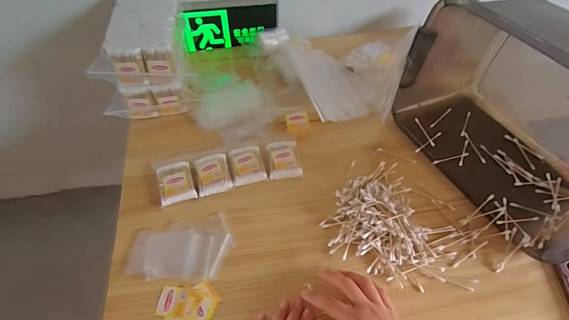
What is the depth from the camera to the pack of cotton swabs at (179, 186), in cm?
56.3
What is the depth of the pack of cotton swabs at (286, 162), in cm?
58.1
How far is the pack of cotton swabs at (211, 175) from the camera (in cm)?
56.6
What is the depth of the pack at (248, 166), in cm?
57.2
